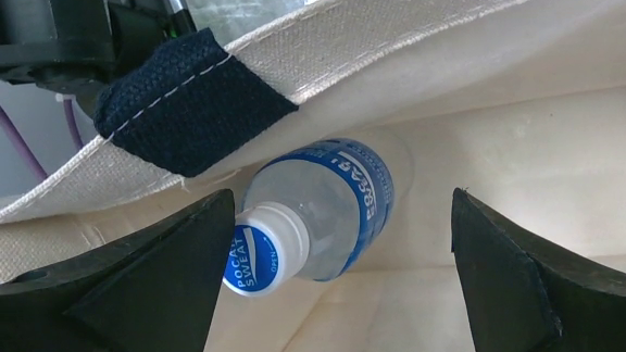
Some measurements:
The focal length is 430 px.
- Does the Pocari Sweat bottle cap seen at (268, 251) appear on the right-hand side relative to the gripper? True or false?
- False
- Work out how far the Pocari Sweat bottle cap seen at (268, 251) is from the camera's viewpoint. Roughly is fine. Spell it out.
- One hundred forty-six millimetres
